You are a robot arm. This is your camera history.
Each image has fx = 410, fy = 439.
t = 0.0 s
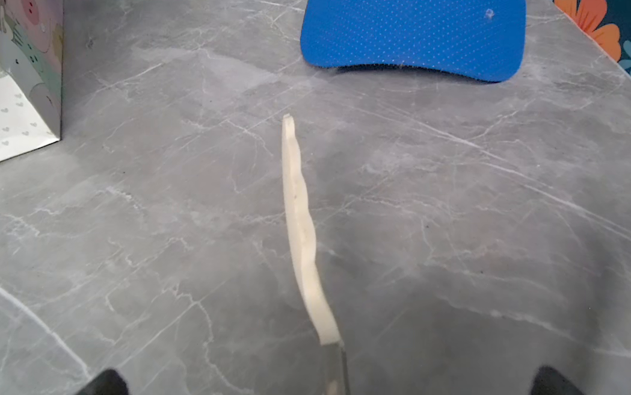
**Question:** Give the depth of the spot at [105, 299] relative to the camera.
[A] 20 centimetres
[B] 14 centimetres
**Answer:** A

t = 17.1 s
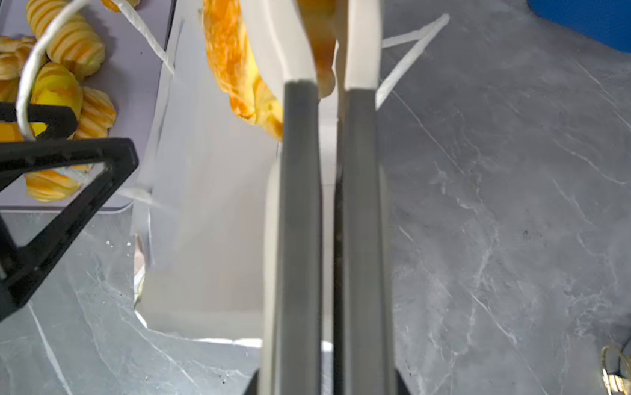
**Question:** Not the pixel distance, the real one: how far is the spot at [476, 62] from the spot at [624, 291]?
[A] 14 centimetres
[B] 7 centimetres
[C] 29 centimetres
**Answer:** C

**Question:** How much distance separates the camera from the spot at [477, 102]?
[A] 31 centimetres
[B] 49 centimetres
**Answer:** B

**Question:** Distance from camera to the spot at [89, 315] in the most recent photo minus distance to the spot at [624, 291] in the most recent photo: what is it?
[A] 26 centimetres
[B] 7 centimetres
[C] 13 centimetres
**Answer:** B

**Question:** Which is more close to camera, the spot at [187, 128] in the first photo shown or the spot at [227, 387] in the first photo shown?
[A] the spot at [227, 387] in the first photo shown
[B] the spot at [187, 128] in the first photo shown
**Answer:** A

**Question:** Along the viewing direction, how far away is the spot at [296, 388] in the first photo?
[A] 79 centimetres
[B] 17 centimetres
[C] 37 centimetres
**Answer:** B

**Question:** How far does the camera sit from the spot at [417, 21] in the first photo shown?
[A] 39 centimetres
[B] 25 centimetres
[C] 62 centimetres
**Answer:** B

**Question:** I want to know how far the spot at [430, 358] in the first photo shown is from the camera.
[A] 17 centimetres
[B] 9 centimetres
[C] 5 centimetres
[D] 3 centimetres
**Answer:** A

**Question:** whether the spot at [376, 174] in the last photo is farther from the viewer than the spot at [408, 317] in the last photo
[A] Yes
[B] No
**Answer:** B

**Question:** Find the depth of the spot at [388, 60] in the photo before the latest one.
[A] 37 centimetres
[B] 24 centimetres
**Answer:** B

